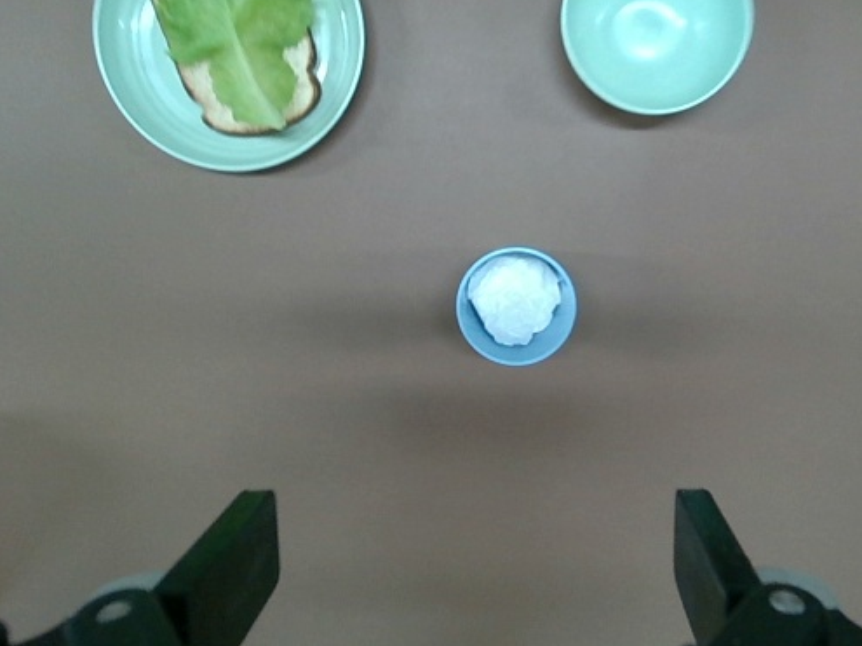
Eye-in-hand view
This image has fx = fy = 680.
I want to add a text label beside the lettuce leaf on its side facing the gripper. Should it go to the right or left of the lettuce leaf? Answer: right
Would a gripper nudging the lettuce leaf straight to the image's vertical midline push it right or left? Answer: right
